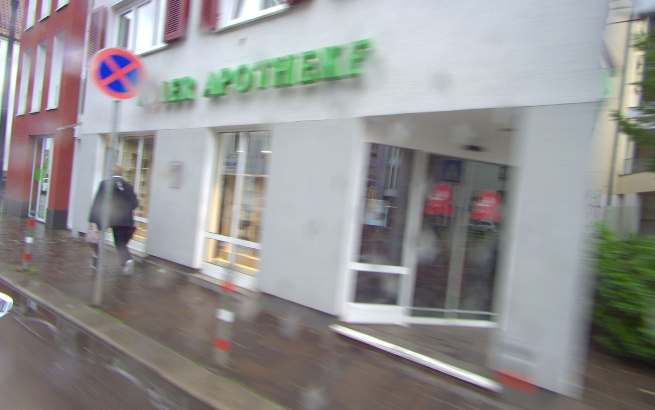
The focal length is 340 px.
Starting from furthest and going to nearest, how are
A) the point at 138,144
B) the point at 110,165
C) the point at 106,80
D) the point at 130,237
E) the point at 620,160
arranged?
the point at 620,160 → the point at 110,165 → the point at 138,144 → the point at 130,237 → the point at 106,80

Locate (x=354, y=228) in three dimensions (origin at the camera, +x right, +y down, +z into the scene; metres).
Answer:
(0.30, 0.16, 3.93)

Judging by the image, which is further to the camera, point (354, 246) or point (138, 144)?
point (138, 144)

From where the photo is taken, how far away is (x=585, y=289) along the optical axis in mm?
2603

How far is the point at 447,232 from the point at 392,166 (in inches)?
116

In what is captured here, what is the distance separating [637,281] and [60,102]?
485 inches

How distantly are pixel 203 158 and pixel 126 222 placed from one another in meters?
1.59

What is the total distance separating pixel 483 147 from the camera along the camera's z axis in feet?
14.0

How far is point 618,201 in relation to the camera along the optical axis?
14790mm

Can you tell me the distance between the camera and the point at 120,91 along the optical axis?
3925 mm

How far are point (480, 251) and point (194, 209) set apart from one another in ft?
21.1

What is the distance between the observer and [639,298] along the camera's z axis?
12.5 feet

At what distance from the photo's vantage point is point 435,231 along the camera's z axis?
6.78 m

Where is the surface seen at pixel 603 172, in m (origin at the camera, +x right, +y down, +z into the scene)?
(2.15, -0.32, 2.64)

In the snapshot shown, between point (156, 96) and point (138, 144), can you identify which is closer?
point (156, 96)

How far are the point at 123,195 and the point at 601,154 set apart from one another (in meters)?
6.09

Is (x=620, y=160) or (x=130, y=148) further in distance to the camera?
(x=620, y=160)

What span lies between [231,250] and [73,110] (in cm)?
734

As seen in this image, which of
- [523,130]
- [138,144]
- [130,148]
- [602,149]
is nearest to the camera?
[602,149]

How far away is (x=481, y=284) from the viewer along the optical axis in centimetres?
791

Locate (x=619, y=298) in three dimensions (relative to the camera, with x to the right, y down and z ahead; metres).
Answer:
(3.35, 0.94, 3.88)

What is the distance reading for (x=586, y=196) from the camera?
8.63 ft

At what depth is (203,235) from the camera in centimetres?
546
